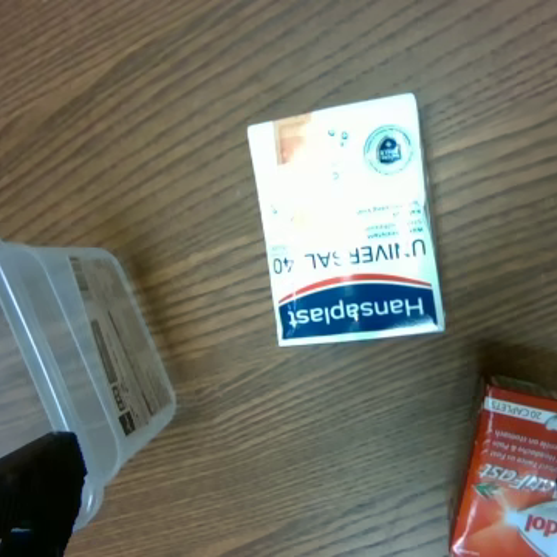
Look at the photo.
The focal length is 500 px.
<question>How far should you strafe to line up with the red box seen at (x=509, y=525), in cm? Use a full sentence.</question>
<answer>The lateral move that lines the hand up with the red box is 9.2 cm to the right.</answer>
<question>I need the approach-axis distance from the fingertips to the red box. Answer in cm. Use a full sentence.</question>
<answer>The forward offset of the red box from the gripper's fingertips along the gripper's axis is 9.4 cm.</answer>
